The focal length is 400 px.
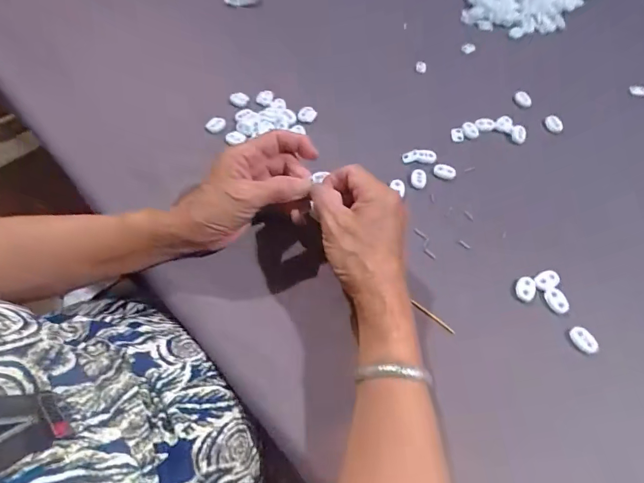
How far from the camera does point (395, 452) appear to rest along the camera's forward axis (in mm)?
253

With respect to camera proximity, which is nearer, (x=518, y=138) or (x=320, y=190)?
(x=320, y=190)

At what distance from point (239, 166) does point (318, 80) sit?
0.682 ft

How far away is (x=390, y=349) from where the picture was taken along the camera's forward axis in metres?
0.259

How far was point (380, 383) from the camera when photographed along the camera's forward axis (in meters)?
0.257

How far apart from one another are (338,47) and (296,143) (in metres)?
0.119

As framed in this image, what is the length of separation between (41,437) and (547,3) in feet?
2.515

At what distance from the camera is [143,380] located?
277mm

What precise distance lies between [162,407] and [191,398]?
0.090 ft

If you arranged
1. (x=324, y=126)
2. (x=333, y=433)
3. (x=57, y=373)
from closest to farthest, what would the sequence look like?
(x=57, y=373) → (x=333, y=433) → (x=324, y=126)

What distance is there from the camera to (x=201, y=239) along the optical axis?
332mm

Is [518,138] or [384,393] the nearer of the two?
[384,393]

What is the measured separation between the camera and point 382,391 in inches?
10.10

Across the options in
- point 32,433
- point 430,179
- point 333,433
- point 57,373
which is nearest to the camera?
point 32,433

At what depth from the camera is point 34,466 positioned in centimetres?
18.5

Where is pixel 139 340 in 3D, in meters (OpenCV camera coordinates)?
(-0.147, 0.080, 0.320)

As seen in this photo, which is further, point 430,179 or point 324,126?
point 324,126

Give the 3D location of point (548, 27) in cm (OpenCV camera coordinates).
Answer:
(32.8, -31.1, 57.4)

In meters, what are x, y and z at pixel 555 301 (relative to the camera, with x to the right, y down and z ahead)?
(0.203, 0.052, 0.344)

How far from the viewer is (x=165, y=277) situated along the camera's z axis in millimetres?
360

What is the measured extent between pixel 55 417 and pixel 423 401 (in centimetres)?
21.2

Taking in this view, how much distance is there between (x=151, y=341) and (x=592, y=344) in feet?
1.182

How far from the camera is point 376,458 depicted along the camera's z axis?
0.830 feet
